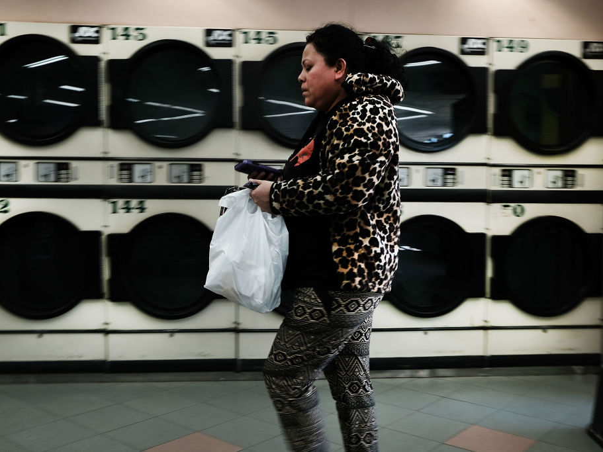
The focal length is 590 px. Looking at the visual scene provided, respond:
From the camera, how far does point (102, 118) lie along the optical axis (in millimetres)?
3224

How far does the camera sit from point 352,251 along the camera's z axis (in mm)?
1543

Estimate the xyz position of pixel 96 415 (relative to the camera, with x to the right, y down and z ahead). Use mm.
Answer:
(-974, 898, 2807)

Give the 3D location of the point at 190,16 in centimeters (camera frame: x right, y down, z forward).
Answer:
(-61, -115, 324)

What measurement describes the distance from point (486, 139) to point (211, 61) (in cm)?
162

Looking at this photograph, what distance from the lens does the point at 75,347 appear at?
10.9 feet

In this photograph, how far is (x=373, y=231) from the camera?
1.57m

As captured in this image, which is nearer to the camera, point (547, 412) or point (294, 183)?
point (294, 183)

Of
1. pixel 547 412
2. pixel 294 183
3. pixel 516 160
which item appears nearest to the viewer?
pixel 294 183

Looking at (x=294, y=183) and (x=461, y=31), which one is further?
(x=461, y=31)

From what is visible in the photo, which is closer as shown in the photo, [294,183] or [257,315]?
[294,183]

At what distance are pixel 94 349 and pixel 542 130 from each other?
2.89m

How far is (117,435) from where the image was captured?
8.45 ft

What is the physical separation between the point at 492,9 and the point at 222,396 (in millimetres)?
2644

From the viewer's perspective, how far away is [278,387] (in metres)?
1.61

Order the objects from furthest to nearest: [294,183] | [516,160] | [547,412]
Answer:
[516,160] → [547,412] → [294,183]

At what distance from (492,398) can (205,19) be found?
101 inches

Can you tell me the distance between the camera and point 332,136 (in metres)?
1.52

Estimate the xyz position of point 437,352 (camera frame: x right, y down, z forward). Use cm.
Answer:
(80, 74, 350)

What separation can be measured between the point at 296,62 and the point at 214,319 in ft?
4.99

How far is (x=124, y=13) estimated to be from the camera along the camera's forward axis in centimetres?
322

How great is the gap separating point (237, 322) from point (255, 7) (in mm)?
1758

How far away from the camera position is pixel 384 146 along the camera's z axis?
4.89 ft
